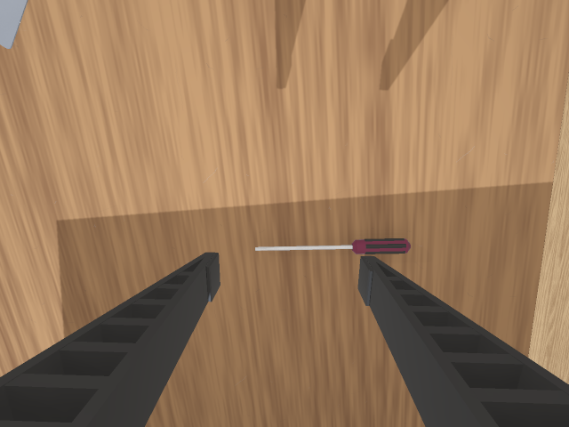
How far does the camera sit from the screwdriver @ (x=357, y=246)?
22.4 cm

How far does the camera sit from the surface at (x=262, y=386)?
27.5 cm

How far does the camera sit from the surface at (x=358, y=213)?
23.0 cm

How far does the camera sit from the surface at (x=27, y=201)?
23.7 cm

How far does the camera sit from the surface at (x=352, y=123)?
21.3 cm

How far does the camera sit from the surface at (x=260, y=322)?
25.7 cm

